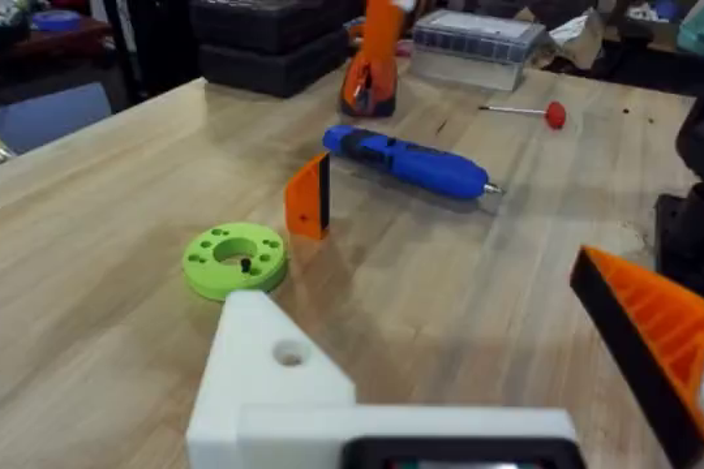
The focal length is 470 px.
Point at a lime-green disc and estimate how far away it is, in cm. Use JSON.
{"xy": [220, 272], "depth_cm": 39.2}
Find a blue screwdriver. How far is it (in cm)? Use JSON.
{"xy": [441, 171], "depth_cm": 50.8}
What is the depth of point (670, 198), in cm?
52.6
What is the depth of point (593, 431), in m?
0.312
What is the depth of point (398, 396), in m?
0.330
